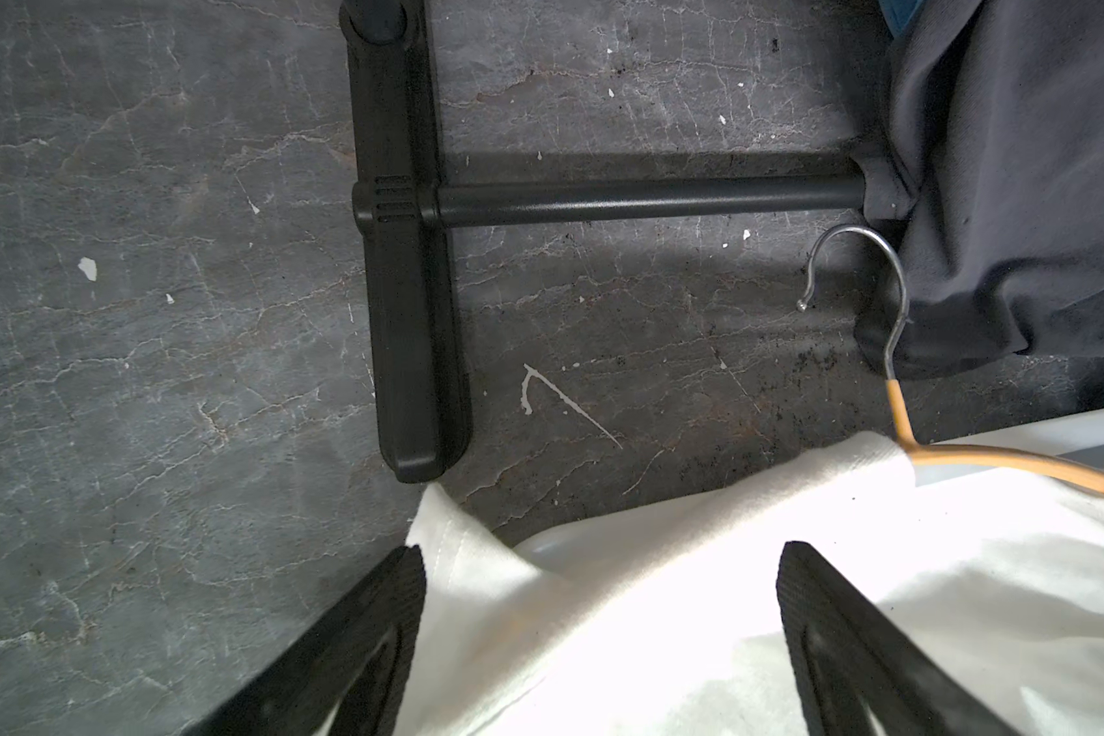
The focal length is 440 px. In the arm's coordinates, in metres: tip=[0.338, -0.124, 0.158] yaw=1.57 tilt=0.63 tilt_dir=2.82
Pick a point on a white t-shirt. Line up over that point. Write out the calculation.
White t-shirt: pixel (935, 563)
Spot straight below the gripper: (540, 462)
Offset right in the image ≈ 0.184 m
Offset up in the image ≈ -0.042 m
Image right, in the arm's axes = (cos(yaw), sin(yaw)) = (cos(1.57), sin(1.57)) = (0.001, 1.000)
Image up, in the arm's axes = (-sin(yaw), cos(yaw)) = (-1.000, 0.001)
Move = offset right · image right + offset up · image up = 0.184 · (0.001, 1.000) + (-0.042) · (-1.000, 0.001) = (0.042, 0.184) m
New position = tip + move = (0.338, -0.124) + (0.042, 0.184) = (0.380, 0.060) m
Distance to move = √(0.042² + 0.184²) = 0.189 m
Already lined up (within 0.02 m)? 0.189 ≥ 0.02, so no
